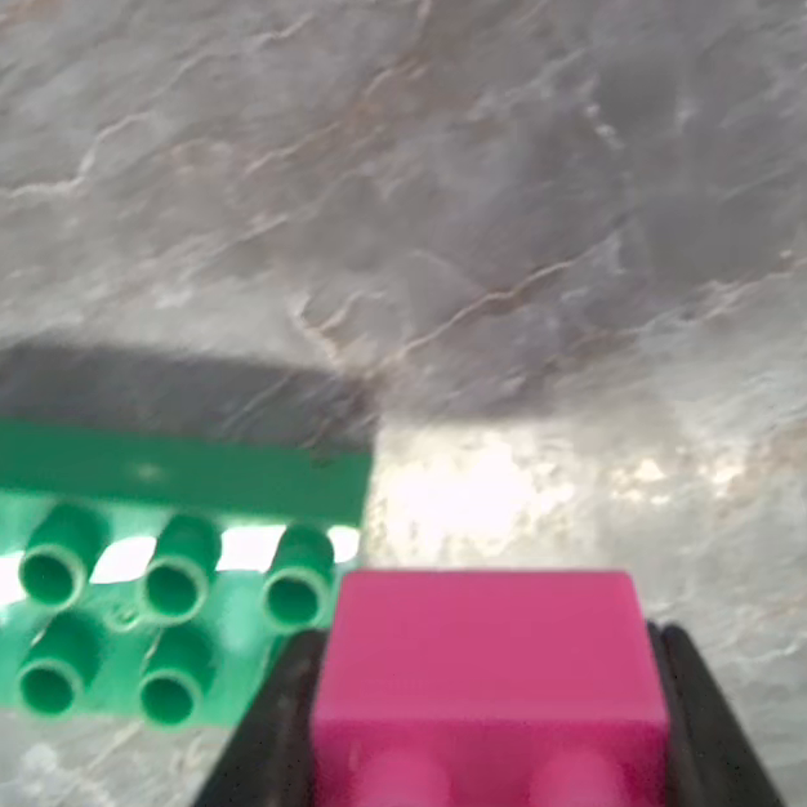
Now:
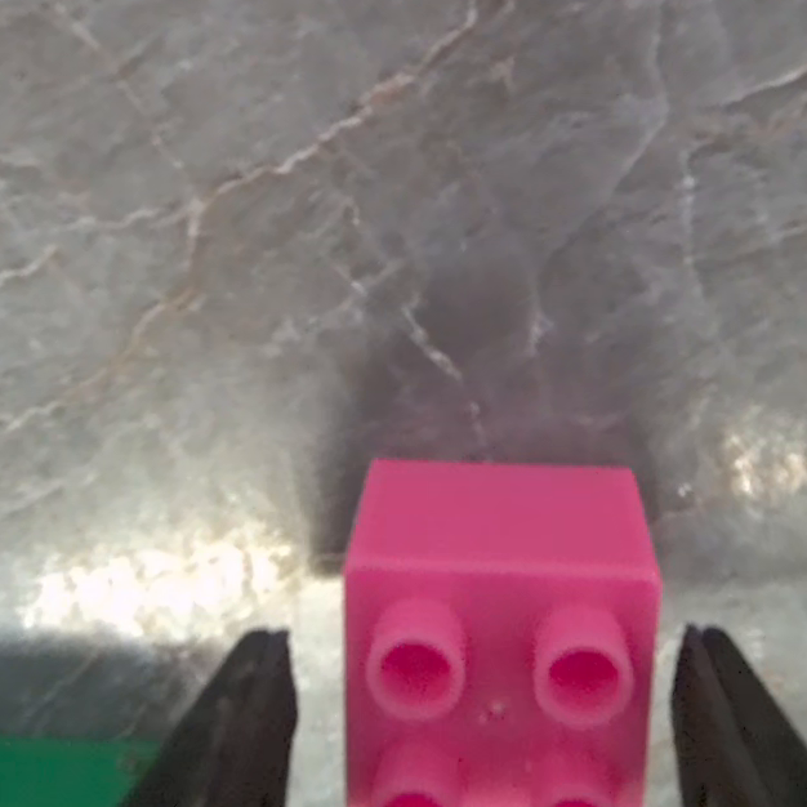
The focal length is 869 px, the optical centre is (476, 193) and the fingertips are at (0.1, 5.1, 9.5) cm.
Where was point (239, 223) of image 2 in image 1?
[460, 7]
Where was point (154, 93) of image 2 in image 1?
out of view
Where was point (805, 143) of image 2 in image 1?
out of view
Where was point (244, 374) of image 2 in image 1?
[448, 134]
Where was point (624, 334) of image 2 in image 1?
[751, 122]
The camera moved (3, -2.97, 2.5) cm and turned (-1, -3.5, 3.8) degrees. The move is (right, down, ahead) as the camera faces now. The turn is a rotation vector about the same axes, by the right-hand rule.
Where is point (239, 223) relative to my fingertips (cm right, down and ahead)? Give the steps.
Same point in image 1: (460, 7)
Lens distortion: small
With the camera's turn undone = (460, 7) rotated by (1, 3.5, -3.8) degrees = (500, -9)
Disparity in x = 500 - 239 = 261 px
Pixels from centre = 500 - 476 = 24 px
Depth = (focal length · move right - pixels from centre · move ahead) / disparity = (869 · 3 - 24 · 2.5) / 261 = (2607 - 60) / 261 = 2547 / 261 = 9.8 cm
Right of the camera = (x - centre x) · depth / focal length = (239 - 476) · 9.8 / 869 = -2.7 cm
Down from the camera = (y - centre y) · depth / focal length = (223 - 193) · 9.8 / 869 = 0.3 cm
From the fingertips = (right, down, depth) - fingertips = (-2.7, 0.3, 9.8) - (0.1, 5.1, 9.5) = (-2.8, -4.8, 0.3) cm
Between the fingers? no
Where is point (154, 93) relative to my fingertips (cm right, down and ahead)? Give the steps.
Same point in image 1: out of view, so can't triangulate
Depth ≈ 9.4 cm
Right of the camera = (x - centre x) · depth / focal length = (154 - 476) · 9.4 / 869 = -3.5 cm
Down from the camera = (y - centre y) · depth / focal length = (93 - 193) · 9.4 / 869 = -1.1 cm
From the fingertips = (right, down, depth) - fingertips = (-3.5, -1.1, 9.4) - (0.1, 5.1, 9.5) = (-3.6, -6.2, -0.1) cm
Between the fingers? no
